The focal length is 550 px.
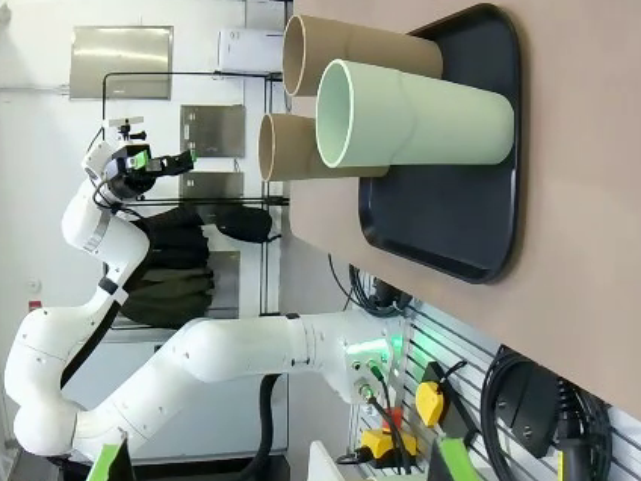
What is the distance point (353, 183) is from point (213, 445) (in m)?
4.02

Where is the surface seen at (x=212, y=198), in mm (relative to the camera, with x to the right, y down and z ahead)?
(-842, -335, 4258)

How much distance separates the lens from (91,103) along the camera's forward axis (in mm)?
4008

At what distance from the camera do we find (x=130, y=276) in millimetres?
1036

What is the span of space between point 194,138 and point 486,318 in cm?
403.1

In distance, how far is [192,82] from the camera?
421.3cm

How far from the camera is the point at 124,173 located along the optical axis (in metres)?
0.89

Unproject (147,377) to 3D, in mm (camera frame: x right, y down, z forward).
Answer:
(-294, 231, 882)

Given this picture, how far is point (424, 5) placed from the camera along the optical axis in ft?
1.97

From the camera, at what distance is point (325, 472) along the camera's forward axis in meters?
1.18

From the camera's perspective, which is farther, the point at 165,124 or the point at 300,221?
the point at 165,124

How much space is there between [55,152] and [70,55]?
31.43 inches

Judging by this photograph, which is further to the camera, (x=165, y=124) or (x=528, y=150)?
(x=165, y=124)

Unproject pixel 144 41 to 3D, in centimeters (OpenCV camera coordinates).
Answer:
(-136.1, -162.0, 404.8)

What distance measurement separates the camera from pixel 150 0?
403.2 centimetres

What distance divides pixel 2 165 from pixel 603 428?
446.1 centimetres

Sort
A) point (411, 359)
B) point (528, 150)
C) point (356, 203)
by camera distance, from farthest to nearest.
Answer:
point (411, 359) > point (356, 203) > point (528, 150)

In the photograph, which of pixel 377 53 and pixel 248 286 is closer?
pixel 377 53

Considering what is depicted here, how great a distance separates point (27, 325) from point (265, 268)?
12.035ft

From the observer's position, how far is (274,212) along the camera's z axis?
4451 millimetres

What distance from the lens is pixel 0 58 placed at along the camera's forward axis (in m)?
3.76

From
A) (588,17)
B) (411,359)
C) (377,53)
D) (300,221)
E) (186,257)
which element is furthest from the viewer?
(186,257)

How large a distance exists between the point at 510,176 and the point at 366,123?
15.2 centimetres
